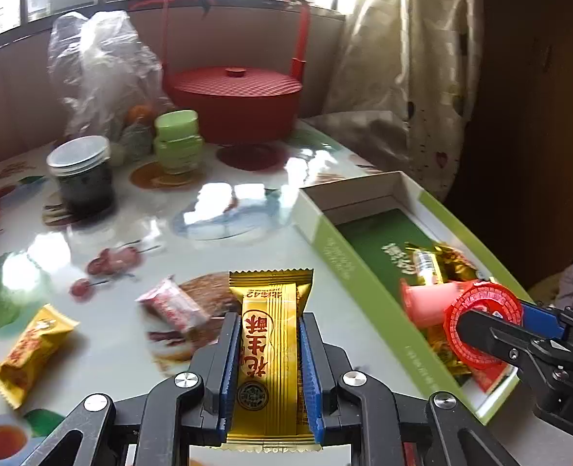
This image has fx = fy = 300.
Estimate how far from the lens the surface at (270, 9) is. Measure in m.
It's 0.508 m away.

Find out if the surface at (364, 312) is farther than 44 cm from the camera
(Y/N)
N

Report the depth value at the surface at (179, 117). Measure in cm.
That's 30.9 cm.

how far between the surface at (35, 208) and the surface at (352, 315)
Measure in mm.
My estimate is 351 mm.

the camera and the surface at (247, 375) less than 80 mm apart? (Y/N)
N

